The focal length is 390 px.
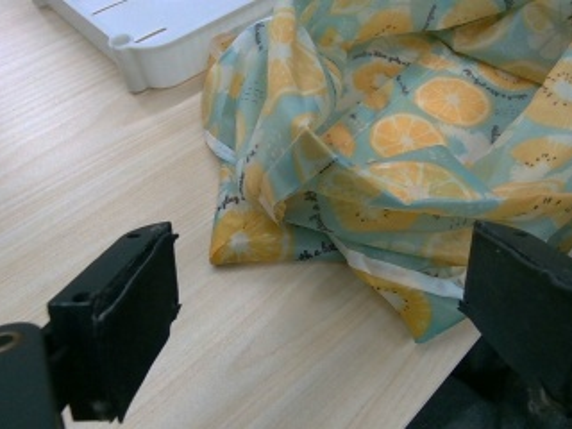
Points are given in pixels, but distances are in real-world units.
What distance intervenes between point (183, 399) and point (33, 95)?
9.55 inches

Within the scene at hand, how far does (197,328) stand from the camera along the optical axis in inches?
7.20

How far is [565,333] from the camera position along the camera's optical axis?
0.214 ft

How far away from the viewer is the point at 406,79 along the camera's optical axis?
0.278 meters

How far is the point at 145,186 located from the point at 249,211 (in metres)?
0.072

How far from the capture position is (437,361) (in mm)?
175

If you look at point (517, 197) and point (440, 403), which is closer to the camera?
point (517, 197)

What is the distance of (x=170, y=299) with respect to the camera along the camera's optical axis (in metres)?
0.094

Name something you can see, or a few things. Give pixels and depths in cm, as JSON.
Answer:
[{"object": "cloth", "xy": [449, 134], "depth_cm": 24.8}]

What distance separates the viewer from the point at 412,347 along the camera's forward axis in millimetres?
179

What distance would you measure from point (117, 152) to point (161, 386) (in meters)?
0.148

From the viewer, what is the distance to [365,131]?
0.820 ft

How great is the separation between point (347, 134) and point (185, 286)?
136 mm

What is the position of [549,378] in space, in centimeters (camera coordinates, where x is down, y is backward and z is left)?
(3.0, -7.0, -4.8)

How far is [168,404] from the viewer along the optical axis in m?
0.164

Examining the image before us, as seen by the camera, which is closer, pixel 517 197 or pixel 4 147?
pixel 517 197

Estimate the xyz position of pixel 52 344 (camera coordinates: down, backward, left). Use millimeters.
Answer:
(22, -65, 40)

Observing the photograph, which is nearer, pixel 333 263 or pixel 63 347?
pixel 63 347
